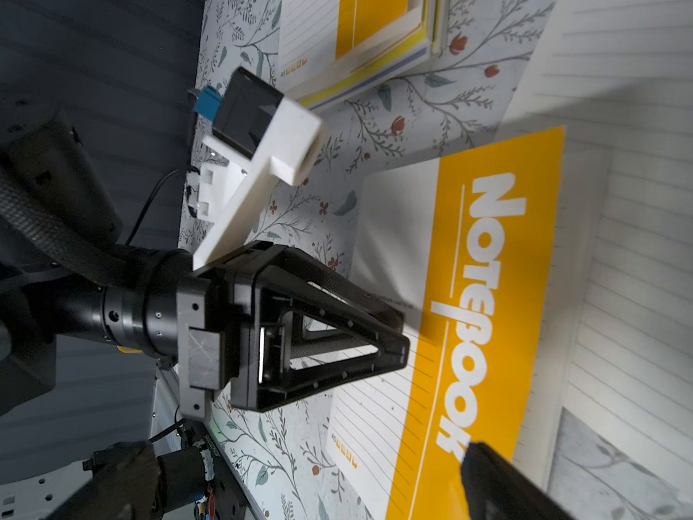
Input: Test item: indicate whether the lined page @ (656, 75) is located left or right of the gripper.
a: right
b: left
Output: a
Input: L/R offset to the notebook @ (489, 313) from the tips?
a: 0.089 m left
b: 0.089 m right
Output: b
Input: how far do the fingers have to go forward to get to the notebook @ (489, 313)
a: 0.137 m
b: 0.075 m
Output: b
Input: How far forward of the tool tip is the lined page @ (656, 75), along the tool axis?
a: 0.059 m
b: 0.090 m
Output: b
Input: To center the gripper's aim on the lined page @ (656, 75), which vertical direction in the camera picture?
a: up
b: down
Output: a
